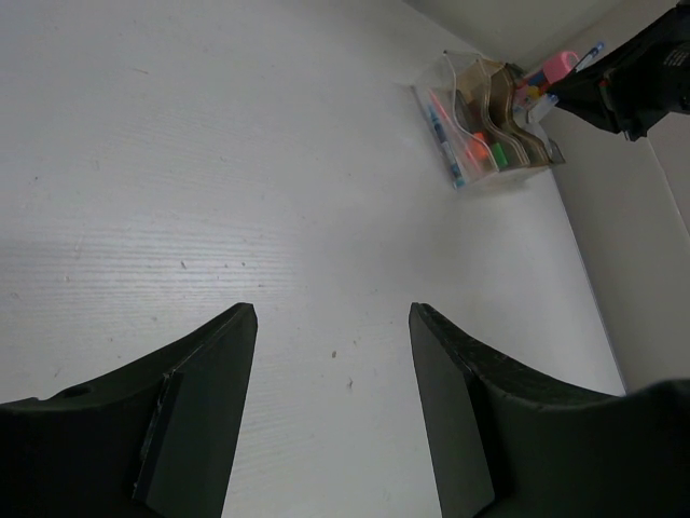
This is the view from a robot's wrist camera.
**From the wrist camera, does the blue pen at (458, 180) show up left or right of the gripper?**
Right.

**Given the gripper's current pointing direction, how far ahead of the fingertips is the blue pen at (458, 180)? Roughly is fine.**
~0.33 metres.

